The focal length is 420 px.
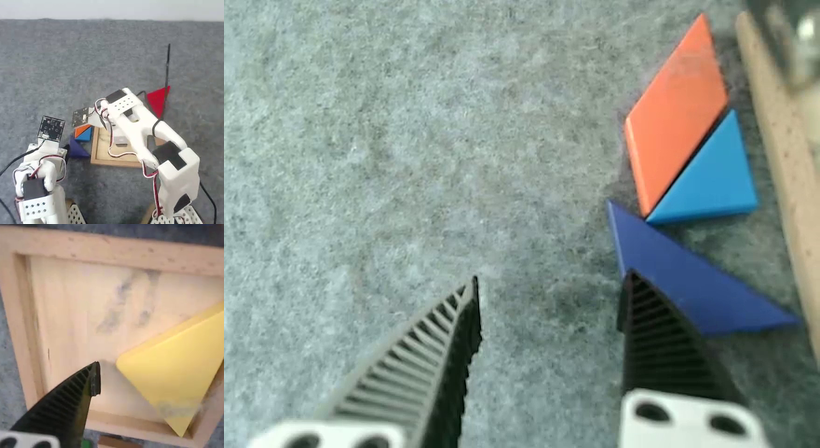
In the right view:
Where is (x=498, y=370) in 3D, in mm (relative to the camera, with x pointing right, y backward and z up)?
(-8, -148, -50)

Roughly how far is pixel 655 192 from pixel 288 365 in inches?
6.14

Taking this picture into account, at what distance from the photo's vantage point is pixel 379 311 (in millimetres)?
164

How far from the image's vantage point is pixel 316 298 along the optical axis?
0.565ft

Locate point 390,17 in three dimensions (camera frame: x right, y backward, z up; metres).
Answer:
(-0.060, -0.195, 0.097)

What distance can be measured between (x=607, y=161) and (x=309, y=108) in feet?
0.456

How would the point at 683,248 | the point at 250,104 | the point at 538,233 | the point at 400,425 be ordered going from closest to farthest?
1. the point at 400,425
2. the point at 683,248
3. the point at 538,233
4. the point at 250,104

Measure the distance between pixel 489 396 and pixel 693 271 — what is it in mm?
81

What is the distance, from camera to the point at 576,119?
0.161 metres

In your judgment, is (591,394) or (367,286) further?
(367,286)

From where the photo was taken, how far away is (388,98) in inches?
7.28

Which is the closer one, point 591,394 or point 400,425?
point 400,425

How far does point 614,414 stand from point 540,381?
0.026 m

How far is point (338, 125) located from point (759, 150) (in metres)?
0.170

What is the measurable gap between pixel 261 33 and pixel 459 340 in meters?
0.205

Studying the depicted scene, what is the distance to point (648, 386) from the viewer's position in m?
0.084

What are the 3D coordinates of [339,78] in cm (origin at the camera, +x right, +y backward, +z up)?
(-8.3, -19.5, 6.8)

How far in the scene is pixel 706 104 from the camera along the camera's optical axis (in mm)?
143

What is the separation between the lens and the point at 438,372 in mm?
89

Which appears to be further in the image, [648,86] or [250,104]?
[250,104]

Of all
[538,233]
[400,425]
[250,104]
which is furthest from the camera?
[250,104]

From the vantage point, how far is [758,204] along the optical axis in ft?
0.456

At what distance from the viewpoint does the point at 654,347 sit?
95mm
